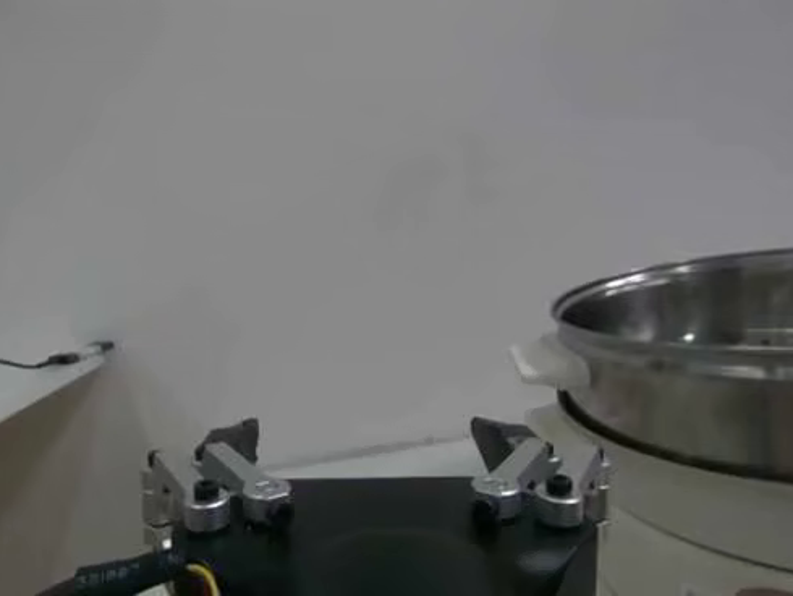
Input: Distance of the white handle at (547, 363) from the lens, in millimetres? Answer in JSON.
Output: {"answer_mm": 373}
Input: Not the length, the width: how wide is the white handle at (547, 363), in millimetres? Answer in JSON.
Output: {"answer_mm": 41}
